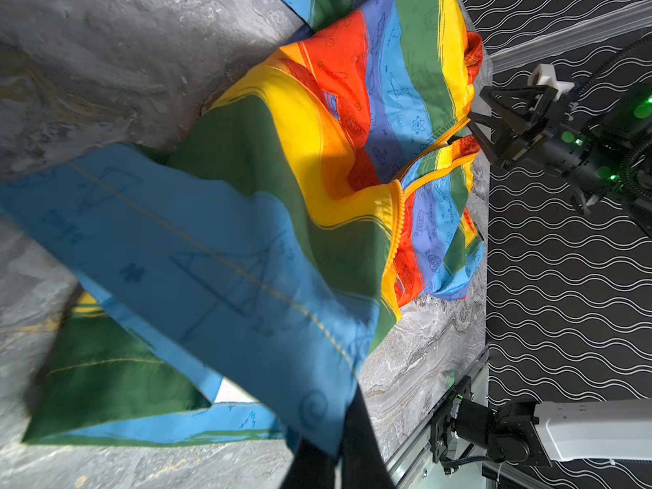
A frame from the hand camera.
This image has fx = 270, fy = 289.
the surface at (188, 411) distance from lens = 15.5cm.
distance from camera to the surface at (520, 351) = 67.9cm.
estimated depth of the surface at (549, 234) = 63.3cm.
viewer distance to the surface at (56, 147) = 12.6cm.
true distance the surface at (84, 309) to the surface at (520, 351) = 84.9cm.
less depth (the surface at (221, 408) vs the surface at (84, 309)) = The surface at (84, 309).
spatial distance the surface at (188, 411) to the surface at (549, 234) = 79.2cm.
